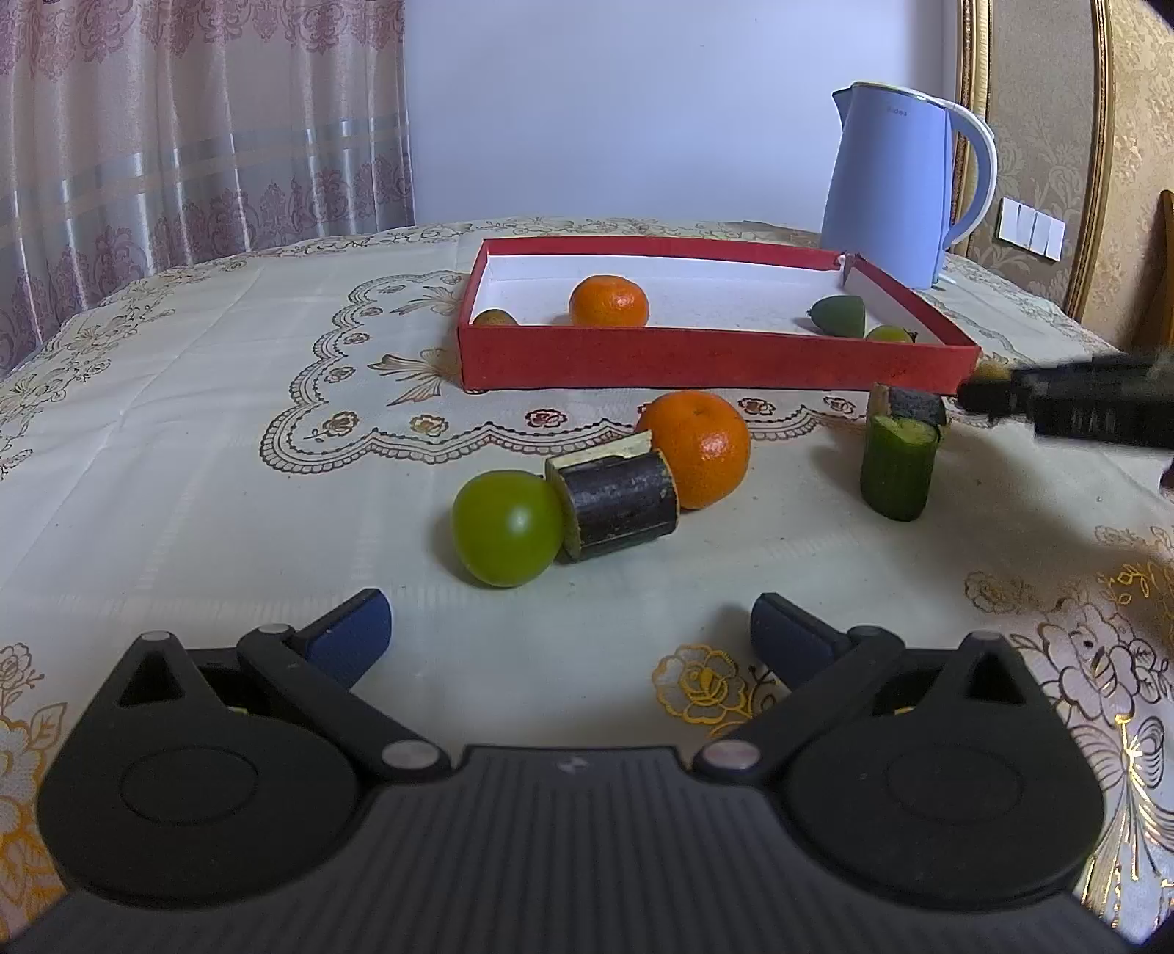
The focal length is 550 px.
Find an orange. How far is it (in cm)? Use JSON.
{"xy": [695, 458], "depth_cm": 17.7}
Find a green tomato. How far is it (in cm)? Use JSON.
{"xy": [506, 538], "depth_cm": 14.7}
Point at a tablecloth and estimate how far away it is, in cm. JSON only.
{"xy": [219, 440], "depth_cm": 22.1}
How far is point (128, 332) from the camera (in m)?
0.35
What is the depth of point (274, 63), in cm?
67.7
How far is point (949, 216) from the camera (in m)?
0.46
